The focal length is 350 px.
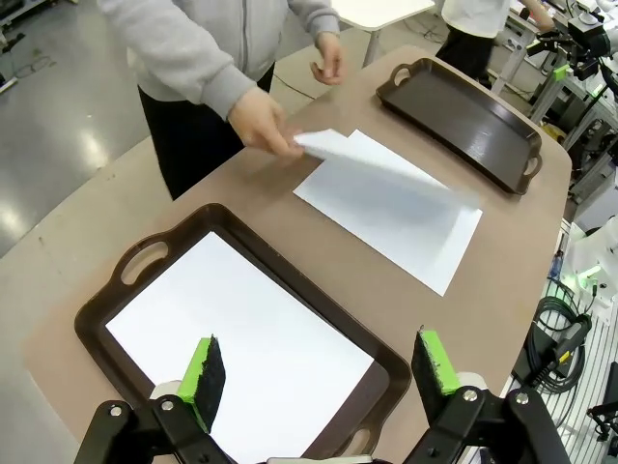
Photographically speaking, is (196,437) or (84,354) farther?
(84,354)

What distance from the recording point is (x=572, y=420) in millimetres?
550

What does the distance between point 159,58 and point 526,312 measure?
0.725 metres

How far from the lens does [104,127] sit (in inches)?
69.72

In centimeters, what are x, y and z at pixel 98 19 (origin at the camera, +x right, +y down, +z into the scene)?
(-198.4, -203.3, 245.0)

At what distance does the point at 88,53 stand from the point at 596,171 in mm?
3838

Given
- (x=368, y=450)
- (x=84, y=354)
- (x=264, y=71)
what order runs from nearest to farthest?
(x=368, y=450) < (x=84, y=354) < (x=264, y=71)

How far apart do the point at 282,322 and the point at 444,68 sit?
78.0cm

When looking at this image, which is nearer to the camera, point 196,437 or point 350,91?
point 196,437

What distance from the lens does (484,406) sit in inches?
3.46

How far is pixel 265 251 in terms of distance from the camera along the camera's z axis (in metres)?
0.490

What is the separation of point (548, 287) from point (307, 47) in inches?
90.08

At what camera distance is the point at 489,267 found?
1.814ft

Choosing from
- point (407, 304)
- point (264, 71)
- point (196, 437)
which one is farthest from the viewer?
point (264, 71)

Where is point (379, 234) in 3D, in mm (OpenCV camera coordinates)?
(116, 2, 552)

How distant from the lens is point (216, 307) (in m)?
0.456

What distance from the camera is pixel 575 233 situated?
2.623 ft

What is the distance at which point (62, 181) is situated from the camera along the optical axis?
1.543m

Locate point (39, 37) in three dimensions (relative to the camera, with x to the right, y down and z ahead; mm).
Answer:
(-2688, -1964, 2323)

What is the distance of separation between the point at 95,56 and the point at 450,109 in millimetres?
2678

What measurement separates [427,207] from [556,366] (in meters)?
0.470

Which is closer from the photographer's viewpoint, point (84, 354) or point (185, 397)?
point (185, 397)

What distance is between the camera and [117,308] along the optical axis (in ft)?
1.413
